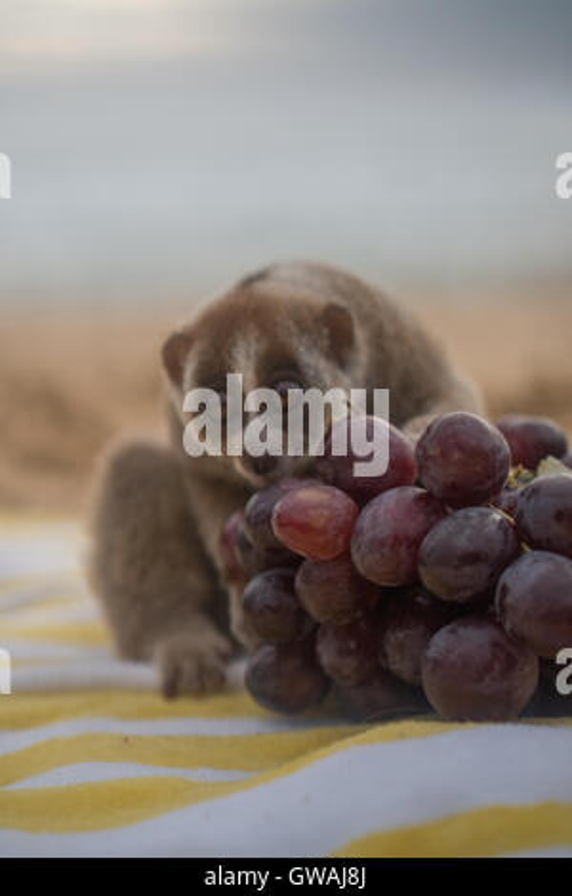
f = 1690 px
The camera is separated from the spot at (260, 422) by 373 mm.
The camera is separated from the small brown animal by 442 mm.
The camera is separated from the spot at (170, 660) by 411 mm.
